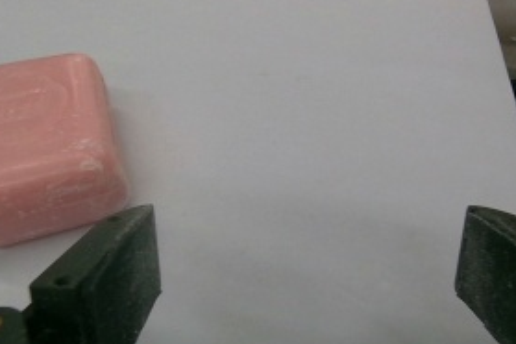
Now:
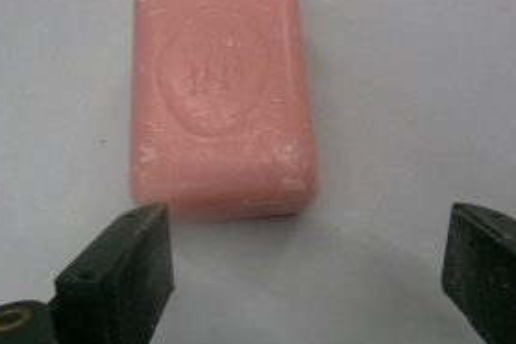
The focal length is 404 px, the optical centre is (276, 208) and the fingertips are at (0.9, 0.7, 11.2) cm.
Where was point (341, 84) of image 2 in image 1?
[149, 131]
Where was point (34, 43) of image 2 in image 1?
out of view
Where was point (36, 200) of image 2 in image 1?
out of view
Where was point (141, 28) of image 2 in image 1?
out of view
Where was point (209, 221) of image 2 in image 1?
[26, 237]
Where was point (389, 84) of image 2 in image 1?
[188, 126]
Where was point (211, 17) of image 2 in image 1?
[20, 80]
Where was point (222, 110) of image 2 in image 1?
[26, 129]
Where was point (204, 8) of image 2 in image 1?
[14, 76]
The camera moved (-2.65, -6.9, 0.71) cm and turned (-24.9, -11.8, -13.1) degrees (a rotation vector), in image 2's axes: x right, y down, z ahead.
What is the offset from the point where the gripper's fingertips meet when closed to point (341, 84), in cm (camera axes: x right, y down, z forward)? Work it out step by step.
Same point in image 1: (149, 131)
Lens distortion: small
Without the rotation = (149, 131) rotated by (24.9, 11.8, 13.1) degrees = (266, -97)
Shift in y = -97 - 84 = -181 px
Pixels from centre = -97 - 208 = -305 px
Depth = (focal length · move down - pixels from centre · move ahead) / shift = (404 · (-6.9) - (-305) · 0.71) / (-181) = (-2787.6 - (-216.55)) / (-181) = -2571.05 / (-181) = 14.2 cm
Right of the camera = (x - centre x) · depth / focal length = (341 - 276) · 14.2 / 404 = 2.3 cm
Down from the camera = (y - centre y) · depth / focal length = (84 - 208) · 14.2 / 404 = -4.4 cm
From the fingertips = (right, down, depth) - fingertips = (2.3, -4.4, 14.2) - (0.9, 0.7, 11.2) = (1.4, -5.1, 3.0) cm
Between the fingers? no
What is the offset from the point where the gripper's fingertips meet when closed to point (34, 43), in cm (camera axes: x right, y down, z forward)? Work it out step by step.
Same point in image 1: out of view, so can't triangulate
Estimated depth ≈ 15.8 cm
Right of the camera = (x - centre x) · depth / focal length = (34 - 276) · 15.8 / 404 = -9.5 cm
Down from the camera = (y - centre y) · depth / focal length = (43 - 208) · 15.8 / 404 = -6.5 cm
From the fingertips = (right, down, depth) - fingertips = (-9.5, -6.5, 15.8) - (0.9, 0.7, 11.2) = (-10.4, -7.2, 4.6) cm
Between the fingers? no
